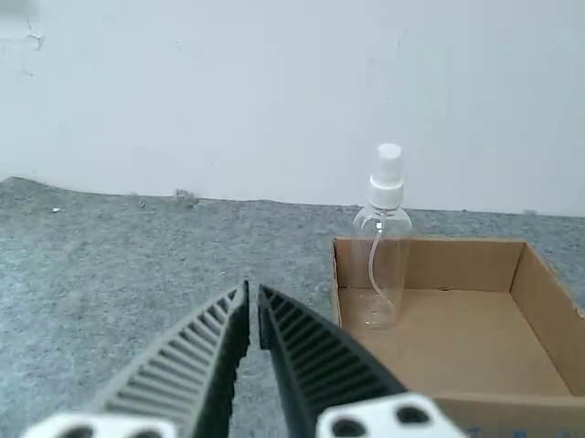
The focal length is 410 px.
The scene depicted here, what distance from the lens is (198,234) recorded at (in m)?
0.451

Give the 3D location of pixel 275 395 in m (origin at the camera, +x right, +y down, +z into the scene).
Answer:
(-0.010, 0.117, 0.277)

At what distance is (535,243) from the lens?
1.407ft

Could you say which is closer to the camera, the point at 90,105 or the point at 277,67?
the point at 277,67

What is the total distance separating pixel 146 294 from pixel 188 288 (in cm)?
3.7

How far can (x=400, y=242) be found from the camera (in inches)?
11.58

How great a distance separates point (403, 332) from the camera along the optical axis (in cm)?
32.1

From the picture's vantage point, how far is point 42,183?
1.782ft

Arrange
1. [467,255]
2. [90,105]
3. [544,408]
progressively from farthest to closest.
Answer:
[90,105]
[467,255]
[544,408]

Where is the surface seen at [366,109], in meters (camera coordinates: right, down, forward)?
(0.081, -0.119, 0.443)

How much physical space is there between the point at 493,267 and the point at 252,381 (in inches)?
8.56

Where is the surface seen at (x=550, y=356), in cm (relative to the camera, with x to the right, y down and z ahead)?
(18.5, 9.7, 29.5)

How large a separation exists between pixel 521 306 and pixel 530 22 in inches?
10.26

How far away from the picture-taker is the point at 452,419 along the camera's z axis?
0.716 ft

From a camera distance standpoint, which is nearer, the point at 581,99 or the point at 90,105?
the point at 581,99

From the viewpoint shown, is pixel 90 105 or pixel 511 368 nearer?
pixel 511 368

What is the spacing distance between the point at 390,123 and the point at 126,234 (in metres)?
0.313

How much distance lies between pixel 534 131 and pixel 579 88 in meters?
0.056

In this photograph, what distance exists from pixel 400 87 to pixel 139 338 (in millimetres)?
343

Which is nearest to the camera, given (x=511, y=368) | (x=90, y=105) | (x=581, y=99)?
(x=511, y=368)

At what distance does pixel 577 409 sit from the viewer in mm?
206

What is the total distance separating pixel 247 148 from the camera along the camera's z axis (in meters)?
0.483

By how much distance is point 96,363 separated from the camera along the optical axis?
0.990 feet
